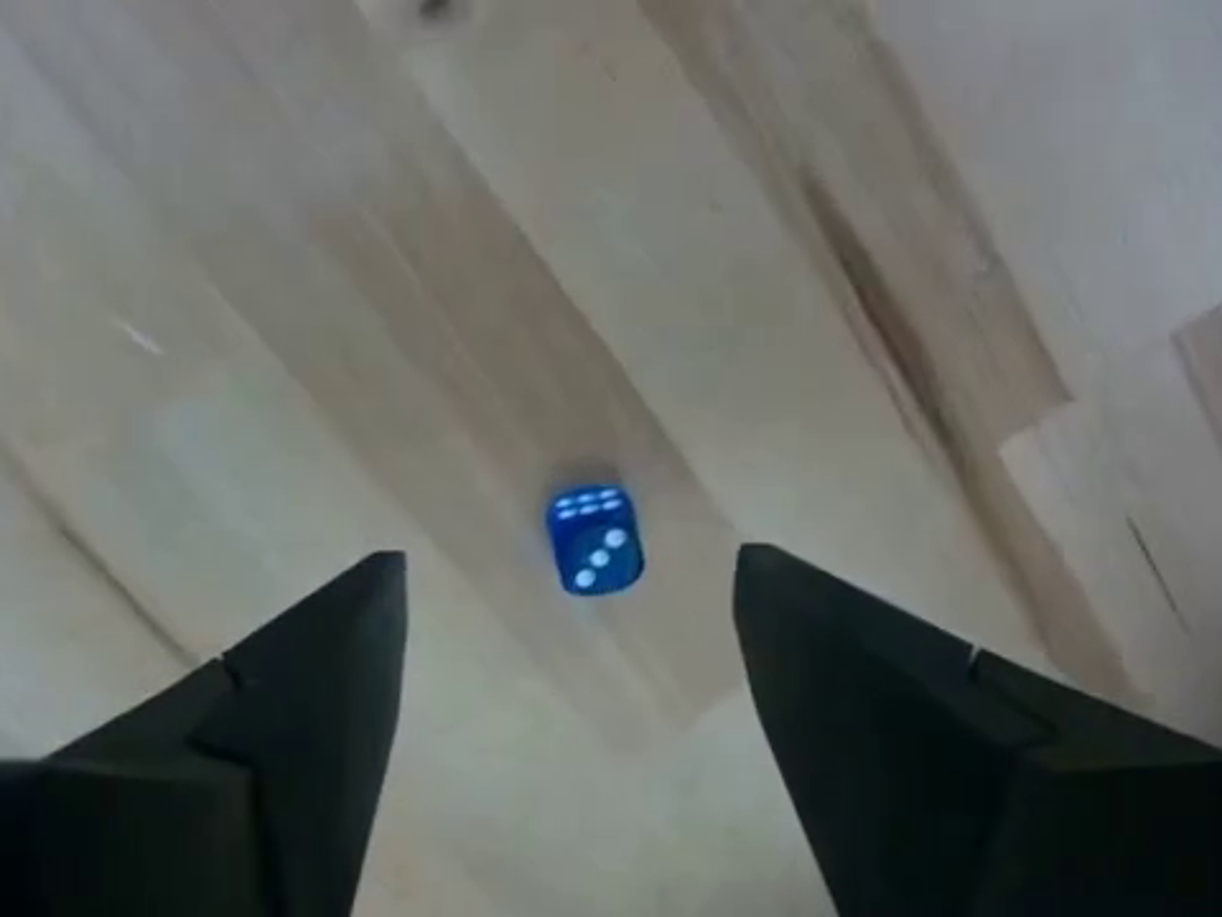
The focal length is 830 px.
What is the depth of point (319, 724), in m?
0.072
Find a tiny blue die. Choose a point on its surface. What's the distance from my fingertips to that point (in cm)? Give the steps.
Where the fingertips would meet: at (590, 598), depth ≈ 10.9 cm
Tiny blue die: at (589, 541), depth ≈ 13.0 cm
Forward = object depth - fingertip depth = 13.0 - 10.9 = 2.1 cm
Right of the fingertips ≈ 0.2 cm
Down from the fingertips ≈ -0.5 cm
Total distance = √(forward² + right² + down²) = √(2.1² + 0.2² + (-0.5)²) = 2.2 cm
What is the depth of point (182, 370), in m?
0.135
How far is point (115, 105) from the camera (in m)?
0.123
